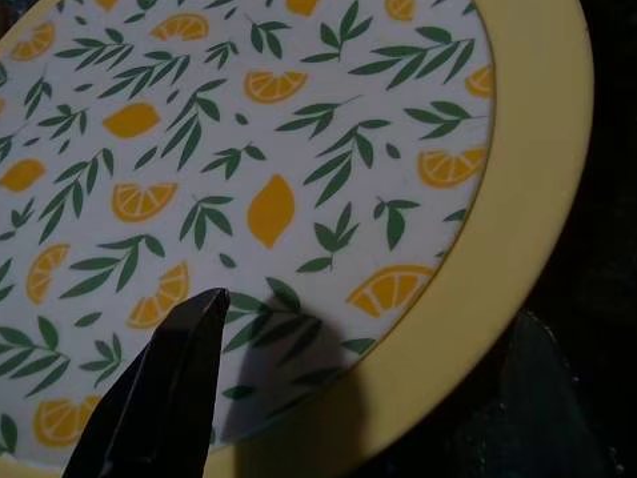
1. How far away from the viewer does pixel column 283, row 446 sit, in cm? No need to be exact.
around 10 cm
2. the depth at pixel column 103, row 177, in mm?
around 167 mm
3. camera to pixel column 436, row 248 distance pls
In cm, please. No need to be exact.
around 11 cm
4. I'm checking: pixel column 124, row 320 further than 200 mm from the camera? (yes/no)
no
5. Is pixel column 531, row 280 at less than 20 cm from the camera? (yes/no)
yes
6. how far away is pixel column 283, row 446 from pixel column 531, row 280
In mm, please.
around 54 mm
